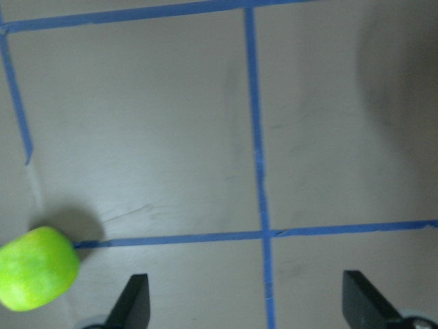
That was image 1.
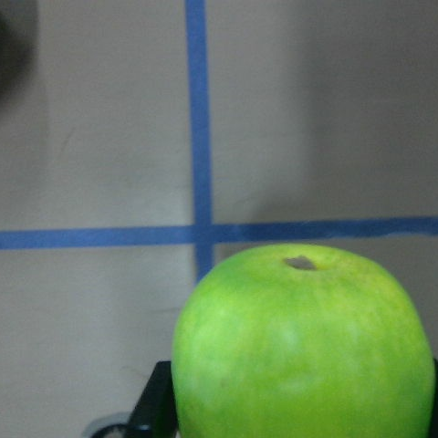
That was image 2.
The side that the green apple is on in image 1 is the left.
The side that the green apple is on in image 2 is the right.
